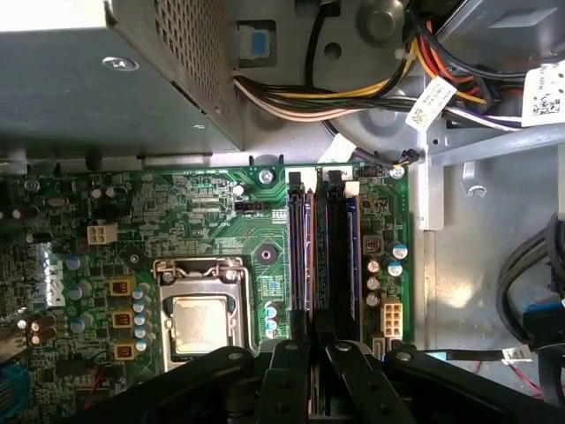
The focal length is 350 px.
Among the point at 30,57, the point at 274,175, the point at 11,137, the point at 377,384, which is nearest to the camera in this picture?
the point at 30,57

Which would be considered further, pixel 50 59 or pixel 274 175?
pixel 274 175

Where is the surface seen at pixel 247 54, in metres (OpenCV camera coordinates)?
(-0.020, -0.092, 0.197)

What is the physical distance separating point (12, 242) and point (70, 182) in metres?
0.049

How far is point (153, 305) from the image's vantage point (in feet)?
0.641

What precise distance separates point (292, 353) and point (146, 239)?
11.9 cm

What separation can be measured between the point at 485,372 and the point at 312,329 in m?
0.144

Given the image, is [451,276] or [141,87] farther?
[451,276]

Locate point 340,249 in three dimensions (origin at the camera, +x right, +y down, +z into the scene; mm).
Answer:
(28, 17, 174)

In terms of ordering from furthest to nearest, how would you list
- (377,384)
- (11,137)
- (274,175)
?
(274,175) → (11,137) → (377,384)

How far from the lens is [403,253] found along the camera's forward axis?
0.615 feet

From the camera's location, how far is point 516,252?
20.5 centimetres

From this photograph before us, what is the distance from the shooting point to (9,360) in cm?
19.7

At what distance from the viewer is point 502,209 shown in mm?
210

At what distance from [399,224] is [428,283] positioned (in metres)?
0.046

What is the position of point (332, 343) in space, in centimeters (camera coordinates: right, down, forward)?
(1.7, 4.4, 12.1)

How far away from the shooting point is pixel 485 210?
21.0cm

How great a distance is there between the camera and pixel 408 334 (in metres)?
0.200

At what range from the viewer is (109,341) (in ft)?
0.657

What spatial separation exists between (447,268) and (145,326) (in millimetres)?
182

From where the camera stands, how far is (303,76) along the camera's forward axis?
19.8 cm

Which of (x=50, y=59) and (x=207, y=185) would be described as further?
(x=207, y=185)

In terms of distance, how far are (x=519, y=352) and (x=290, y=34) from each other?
0.212 metres
